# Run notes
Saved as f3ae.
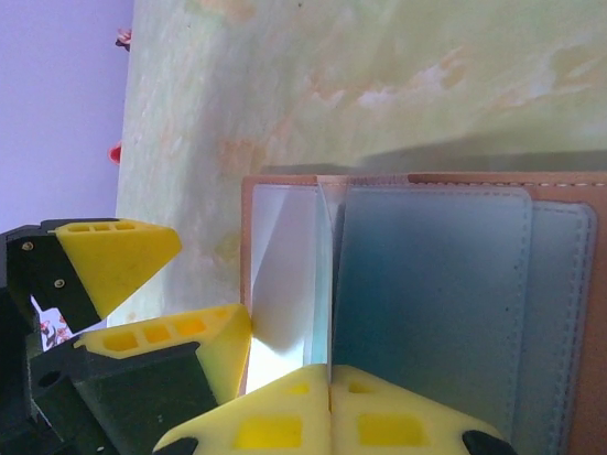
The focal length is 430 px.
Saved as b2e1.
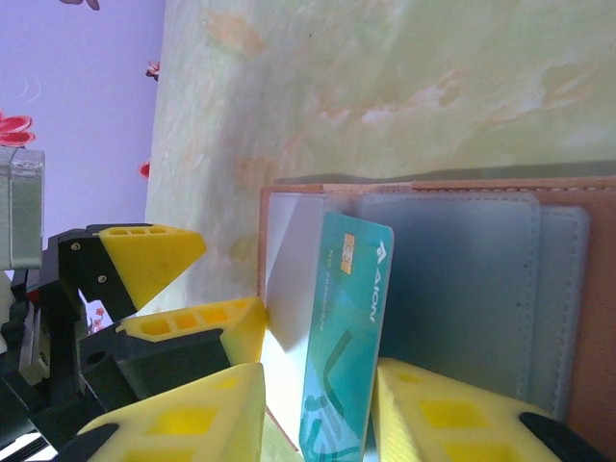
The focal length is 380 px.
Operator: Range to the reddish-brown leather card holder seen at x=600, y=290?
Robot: 2.7in
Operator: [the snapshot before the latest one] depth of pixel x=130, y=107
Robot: 21.3in
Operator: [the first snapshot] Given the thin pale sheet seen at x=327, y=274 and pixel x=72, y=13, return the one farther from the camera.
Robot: Pixel x=72, y=13
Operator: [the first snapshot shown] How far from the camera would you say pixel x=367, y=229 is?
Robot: 4.8in
